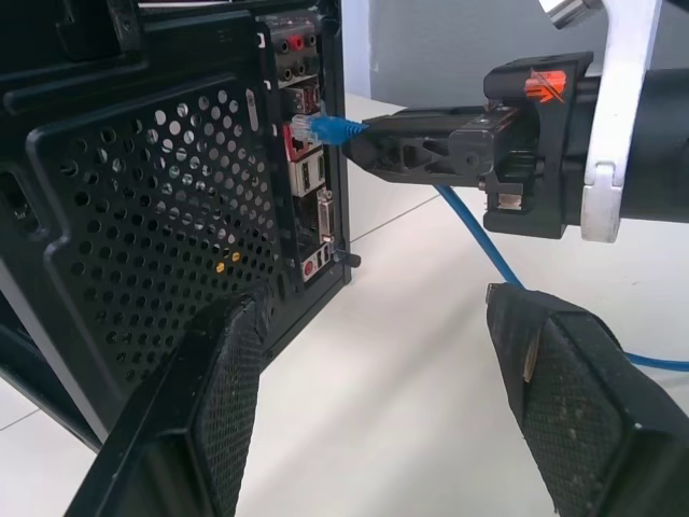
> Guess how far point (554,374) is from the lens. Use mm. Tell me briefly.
Depth: 71 millimetres.
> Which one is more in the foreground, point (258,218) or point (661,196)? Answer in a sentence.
I'd say point (661,196).
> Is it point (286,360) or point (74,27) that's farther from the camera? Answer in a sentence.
Point (286,360) sits farther back.
